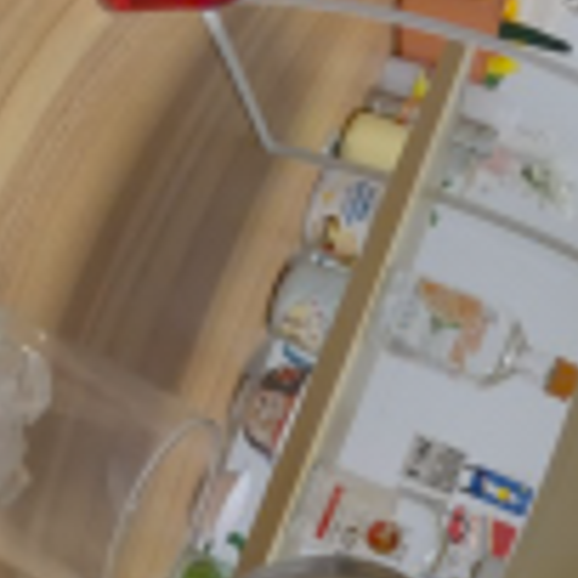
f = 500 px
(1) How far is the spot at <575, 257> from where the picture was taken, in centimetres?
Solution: About 37.2 centimetres.
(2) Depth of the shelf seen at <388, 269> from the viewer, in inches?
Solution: Around 8.0 inches.
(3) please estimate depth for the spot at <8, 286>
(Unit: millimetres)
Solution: Roughly 210 millimetres.
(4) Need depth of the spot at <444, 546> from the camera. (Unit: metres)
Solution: Somewhere near 0.182 metres.
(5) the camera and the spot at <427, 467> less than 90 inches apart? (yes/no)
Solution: Yes
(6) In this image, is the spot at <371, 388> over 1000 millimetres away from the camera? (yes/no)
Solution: Yes
